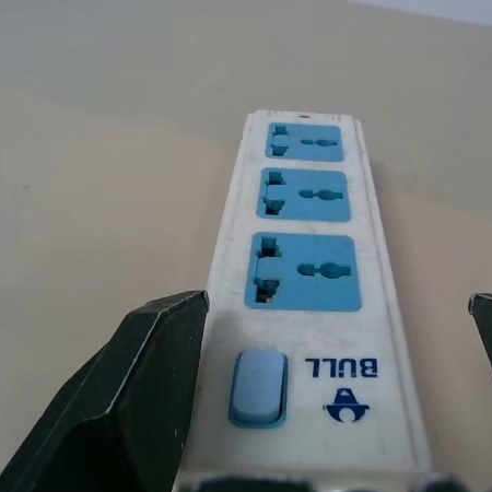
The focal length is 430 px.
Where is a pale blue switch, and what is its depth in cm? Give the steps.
Position in the image: (258, 396)
Endpoints: (232, 389), (284, 389)
Apparent size = 284 - 232 = 52 px
Actual size ~ 1.1 cm
Depth = focal length * actual size / apparent size = 430 * 1.1 / 52 = 9.1 cm
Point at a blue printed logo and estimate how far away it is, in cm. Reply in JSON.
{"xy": [346, 399], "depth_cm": 9.7}
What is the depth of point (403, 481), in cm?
8.1
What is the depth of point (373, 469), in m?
0.085
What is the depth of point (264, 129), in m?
0.190
